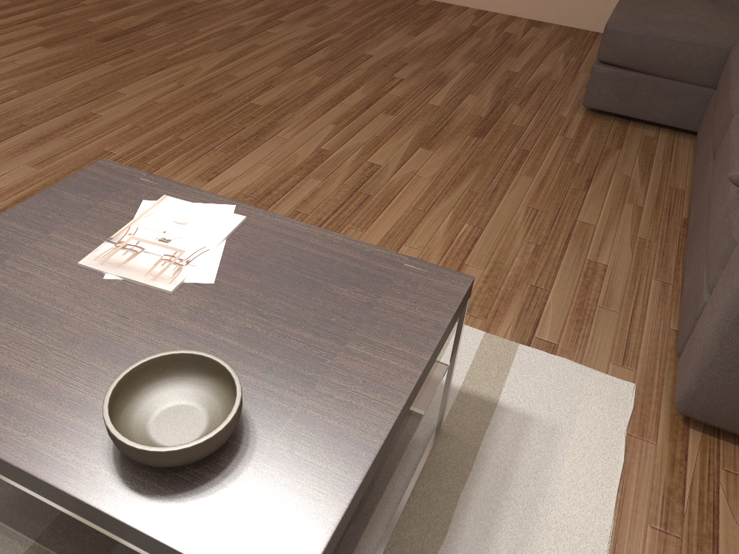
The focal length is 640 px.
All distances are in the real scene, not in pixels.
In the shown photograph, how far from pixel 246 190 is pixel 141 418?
72.7 inches

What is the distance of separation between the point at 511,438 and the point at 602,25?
4423 mm

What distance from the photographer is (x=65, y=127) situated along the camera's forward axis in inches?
125

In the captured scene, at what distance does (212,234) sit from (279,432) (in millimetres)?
623

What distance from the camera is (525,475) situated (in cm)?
173

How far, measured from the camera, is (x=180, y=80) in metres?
3.76

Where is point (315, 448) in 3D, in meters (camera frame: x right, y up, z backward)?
(-0.09, -0.29, -1.08)

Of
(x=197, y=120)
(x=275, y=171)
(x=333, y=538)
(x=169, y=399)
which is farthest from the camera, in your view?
(x=197, y=120)

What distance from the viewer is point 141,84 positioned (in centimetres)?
368

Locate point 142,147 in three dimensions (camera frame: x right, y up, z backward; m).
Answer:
(-1.09, 0.62, -3.07)

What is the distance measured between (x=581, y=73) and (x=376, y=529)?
3.73 metres

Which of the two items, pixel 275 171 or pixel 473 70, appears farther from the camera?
pixel 473 70

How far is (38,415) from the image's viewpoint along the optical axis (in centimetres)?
110

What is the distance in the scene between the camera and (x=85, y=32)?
4.31 m

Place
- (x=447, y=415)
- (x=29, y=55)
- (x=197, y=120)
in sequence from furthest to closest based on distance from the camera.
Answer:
(x=29, y=55)
(x=197, y=120)
(x=447, y=415)

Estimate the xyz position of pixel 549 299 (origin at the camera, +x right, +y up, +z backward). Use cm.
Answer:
(67, -8, -236)

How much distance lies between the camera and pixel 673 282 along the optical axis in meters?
2.51

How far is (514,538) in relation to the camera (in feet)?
5.18

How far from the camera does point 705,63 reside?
3.37 metres

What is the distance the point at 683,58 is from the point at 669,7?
1.41ft

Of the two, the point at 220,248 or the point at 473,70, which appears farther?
the point at 473,70

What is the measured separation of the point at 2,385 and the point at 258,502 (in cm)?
53

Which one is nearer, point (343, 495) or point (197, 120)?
point (343, 495)
